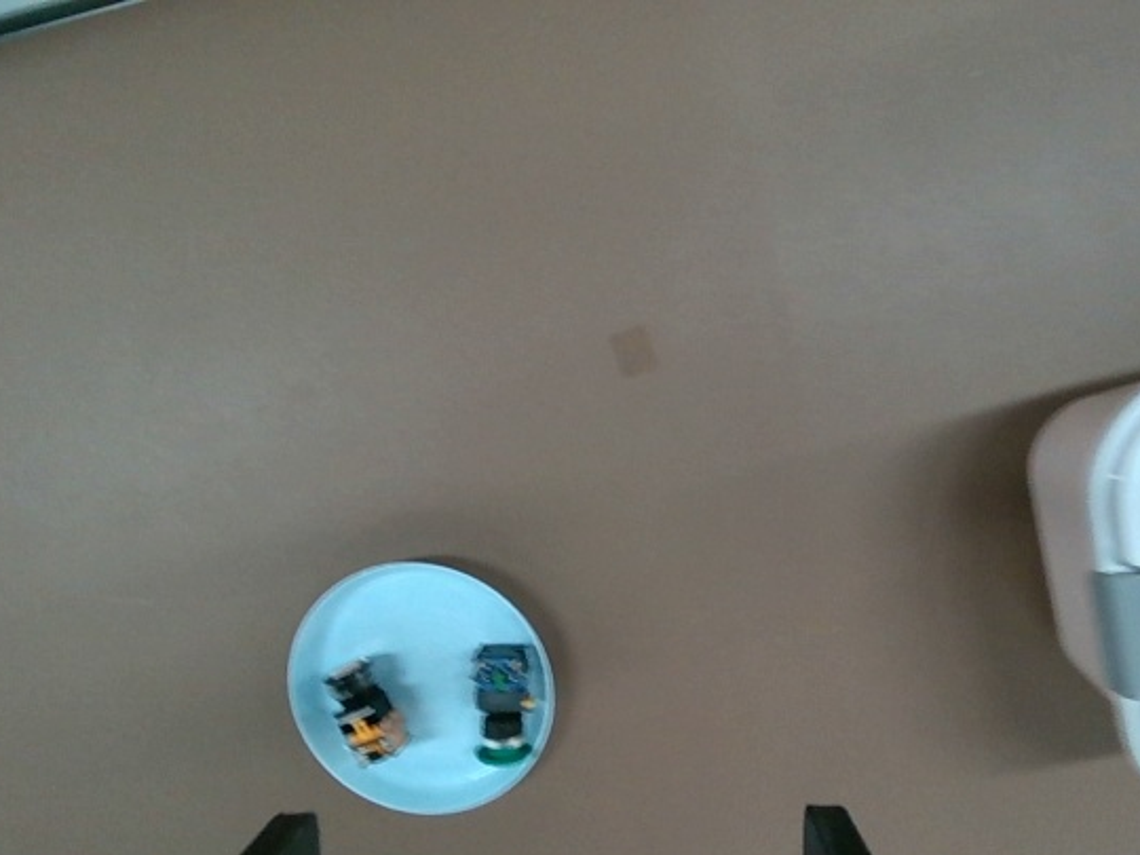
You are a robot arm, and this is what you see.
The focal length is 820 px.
**Question:** Is it the blue plate located at (416, 617) or the grey clip located at (1134, 600) that's closer to the camera?
A: the grey clip
B: the blue plate
**Answer:** A

**Question:** Not the length, the width: how wide is the blue plate located at (416, 617)?
A: 0.184 m
B: 0.382 m
**Answer:** A

